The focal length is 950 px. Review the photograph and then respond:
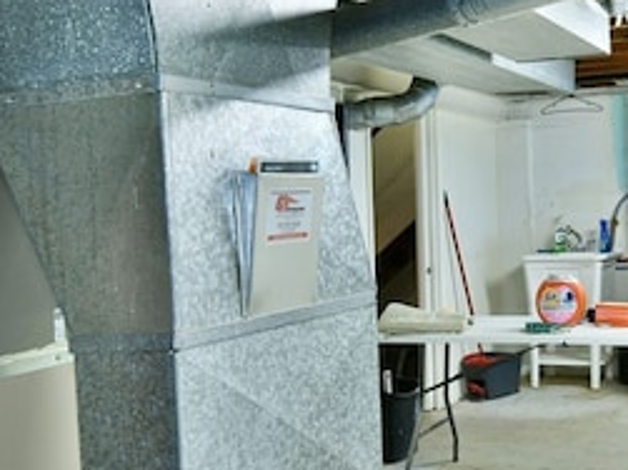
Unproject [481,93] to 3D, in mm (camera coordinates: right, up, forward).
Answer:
(1198, 1008, 6719)

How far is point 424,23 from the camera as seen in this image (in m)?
1.89

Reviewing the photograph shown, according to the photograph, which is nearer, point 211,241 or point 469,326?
point 211,241

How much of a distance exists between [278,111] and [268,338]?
41 cm

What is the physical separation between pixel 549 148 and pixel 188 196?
5877mm

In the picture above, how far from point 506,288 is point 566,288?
270 cm

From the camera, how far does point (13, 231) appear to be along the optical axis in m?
1.90

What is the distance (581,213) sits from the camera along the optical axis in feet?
22.5

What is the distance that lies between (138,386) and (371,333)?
0.61 metres

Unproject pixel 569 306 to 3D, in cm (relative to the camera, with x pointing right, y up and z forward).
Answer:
(118, -33, 427)

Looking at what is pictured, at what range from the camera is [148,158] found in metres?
1.48

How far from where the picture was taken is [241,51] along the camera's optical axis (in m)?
1.64

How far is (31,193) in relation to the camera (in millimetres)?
1605

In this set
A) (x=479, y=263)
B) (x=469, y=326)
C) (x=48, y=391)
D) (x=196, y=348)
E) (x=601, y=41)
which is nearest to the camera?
(x=196, y=348)

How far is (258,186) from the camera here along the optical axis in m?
1.57

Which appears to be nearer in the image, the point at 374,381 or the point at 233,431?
the point at 233,431

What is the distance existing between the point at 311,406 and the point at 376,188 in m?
5.34

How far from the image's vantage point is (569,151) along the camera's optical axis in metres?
6.93

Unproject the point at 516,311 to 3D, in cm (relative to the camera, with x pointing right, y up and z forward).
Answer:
(153, -57, 699)

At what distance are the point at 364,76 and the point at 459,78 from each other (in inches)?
29.4

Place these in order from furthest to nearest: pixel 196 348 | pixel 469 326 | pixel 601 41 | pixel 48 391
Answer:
pixel 469 326 → pixel 601 41 → pixel 48 391 → pixel 196 348

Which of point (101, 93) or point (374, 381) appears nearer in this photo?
point (101, 93)

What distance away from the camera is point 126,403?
1527 mm
